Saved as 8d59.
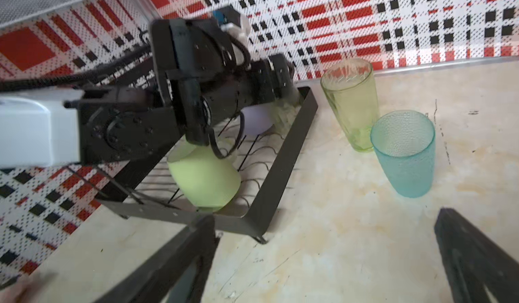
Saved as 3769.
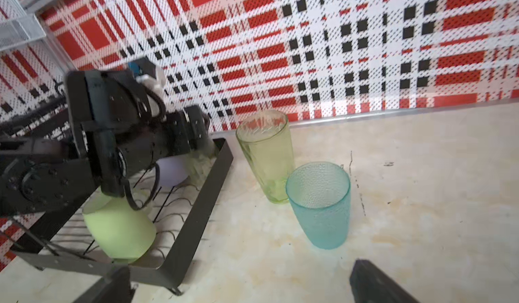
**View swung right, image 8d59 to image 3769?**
yes

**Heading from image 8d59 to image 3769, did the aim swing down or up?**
up

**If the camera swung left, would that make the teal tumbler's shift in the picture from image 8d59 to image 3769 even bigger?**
no

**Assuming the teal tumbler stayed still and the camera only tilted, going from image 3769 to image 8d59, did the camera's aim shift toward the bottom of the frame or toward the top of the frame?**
toward the bottom of the frame

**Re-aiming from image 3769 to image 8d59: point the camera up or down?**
down

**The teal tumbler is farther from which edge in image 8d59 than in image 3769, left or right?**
left

